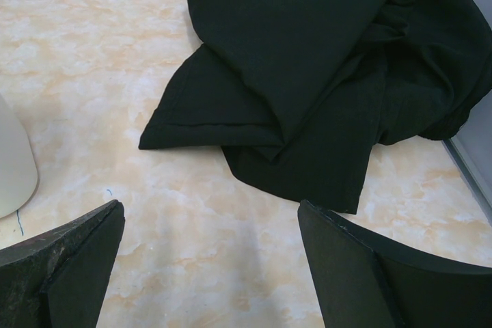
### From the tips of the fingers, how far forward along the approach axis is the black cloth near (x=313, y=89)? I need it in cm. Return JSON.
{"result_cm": 9.6}

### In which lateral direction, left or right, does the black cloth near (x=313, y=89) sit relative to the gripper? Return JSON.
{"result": "right"}

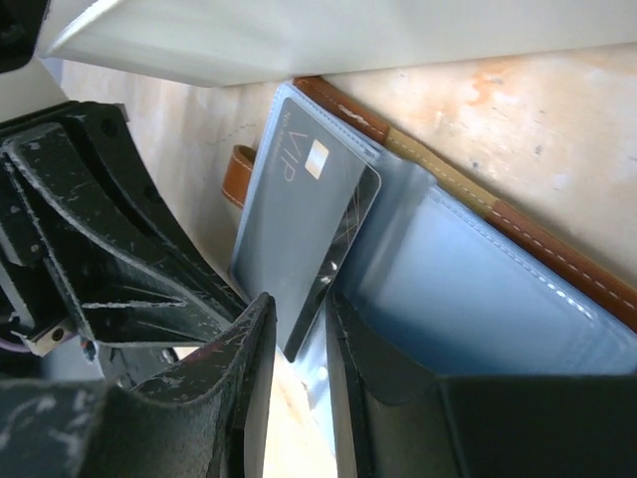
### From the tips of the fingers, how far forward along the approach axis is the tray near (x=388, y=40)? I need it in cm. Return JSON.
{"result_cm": 3.2}

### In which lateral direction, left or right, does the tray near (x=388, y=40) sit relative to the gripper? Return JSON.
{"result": "right"}

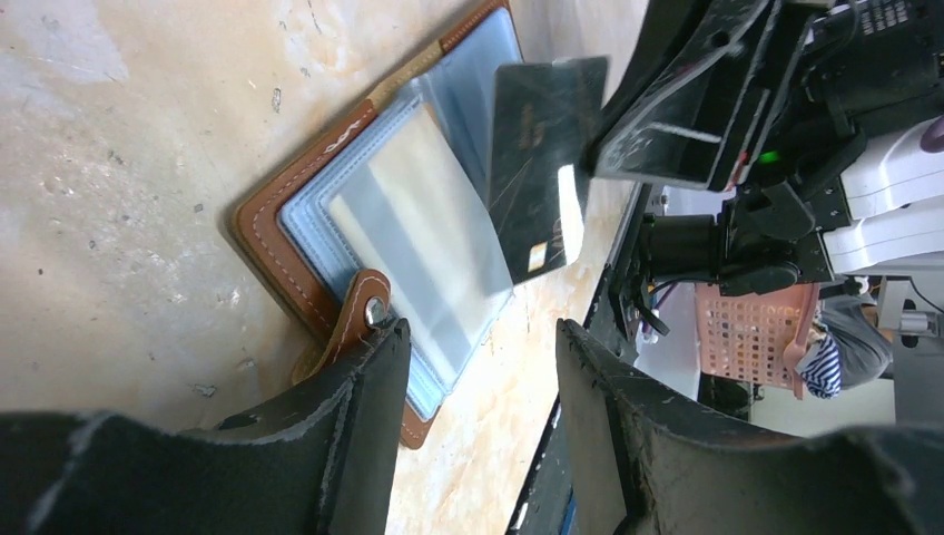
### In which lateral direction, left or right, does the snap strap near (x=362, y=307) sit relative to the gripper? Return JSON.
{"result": "left"}

